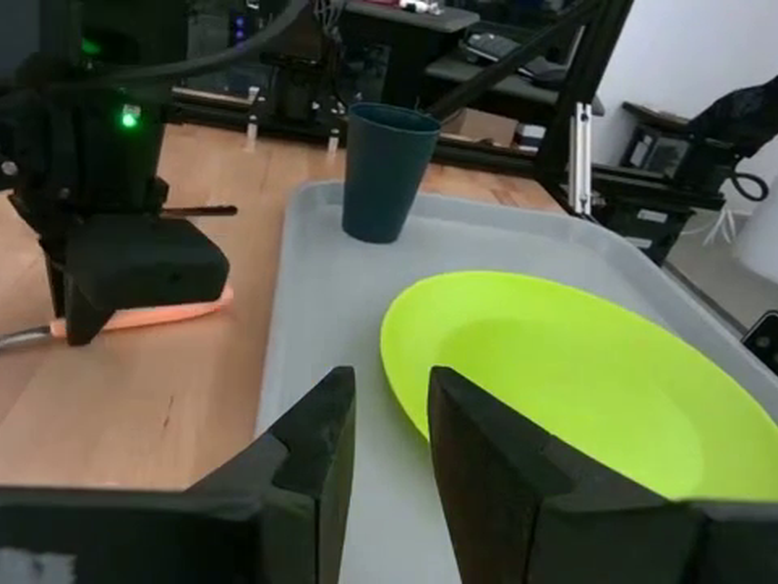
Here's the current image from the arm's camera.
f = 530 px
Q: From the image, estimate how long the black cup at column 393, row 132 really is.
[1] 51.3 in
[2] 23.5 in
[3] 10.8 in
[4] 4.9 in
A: [4]
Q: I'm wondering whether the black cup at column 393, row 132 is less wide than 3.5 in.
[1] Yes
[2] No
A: [1]
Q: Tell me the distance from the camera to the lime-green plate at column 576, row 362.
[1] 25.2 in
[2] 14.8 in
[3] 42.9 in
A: [2]
